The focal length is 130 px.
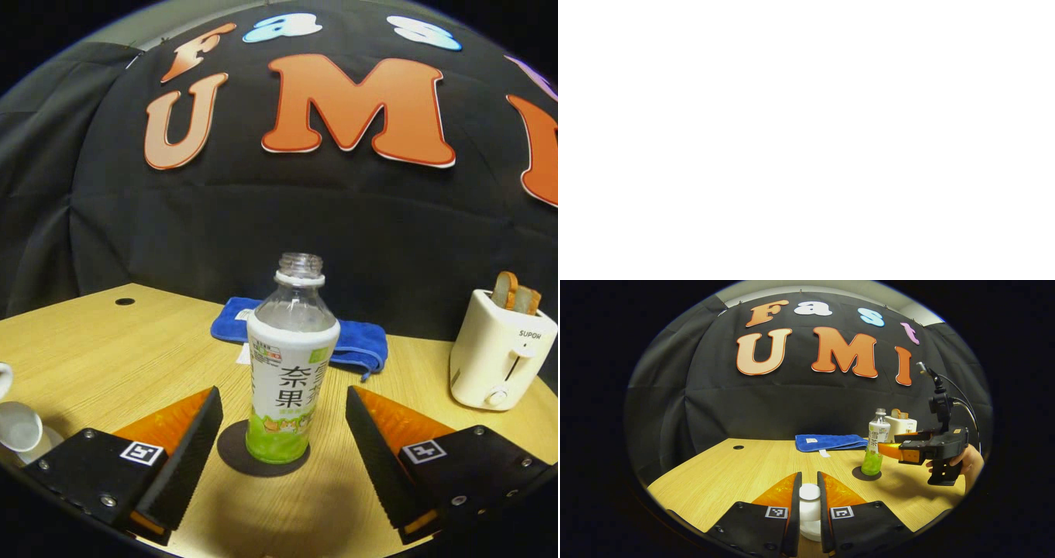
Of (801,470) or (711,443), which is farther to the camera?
(711,443)

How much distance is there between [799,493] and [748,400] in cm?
64.3

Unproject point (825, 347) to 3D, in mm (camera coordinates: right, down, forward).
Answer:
(96, -459, 549)

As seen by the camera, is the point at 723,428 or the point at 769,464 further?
the point at 723,428

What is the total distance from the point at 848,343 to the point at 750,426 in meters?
0.781

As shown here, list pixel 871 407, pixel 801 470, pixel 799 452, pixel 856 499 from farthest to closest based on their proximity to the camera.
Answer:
pixel 871 407
pixel 799 452
pixel 801 470
pixel 856 499

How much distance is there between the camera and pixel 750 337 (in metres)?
0.513

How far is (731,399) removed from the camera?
23.71 inches

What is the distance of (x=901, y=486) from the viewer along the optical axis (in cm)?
23.1

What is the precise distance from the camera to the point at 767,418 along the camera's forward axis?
2.143ft

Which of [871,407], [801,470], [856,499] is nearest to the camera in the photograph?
[856,499]

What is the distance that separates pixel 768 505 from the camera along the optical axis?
0.255ft

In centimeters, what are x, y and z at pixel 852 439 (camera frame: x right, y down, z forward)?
(22.2, 9.7, 58.6)

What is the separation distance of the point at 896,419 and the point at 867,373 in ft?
1.048

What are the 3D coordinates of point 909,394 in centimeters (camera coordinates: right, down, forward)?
(63.2, -19.3, 55.9)

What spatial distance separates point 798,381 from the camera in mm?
606

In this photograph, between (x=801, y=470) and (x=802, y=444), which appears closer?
(x=801, y=470)

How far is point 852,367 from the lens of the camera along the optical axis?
1.893 feet

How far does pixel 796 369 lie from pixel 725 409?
1.571ft

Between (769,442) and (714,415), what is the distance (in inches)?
15.70

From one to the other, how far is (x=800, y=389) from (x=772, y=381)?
0.159 m

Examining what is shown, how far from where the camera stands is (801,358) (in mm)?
571

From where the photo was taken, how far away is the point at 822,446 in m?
0.568
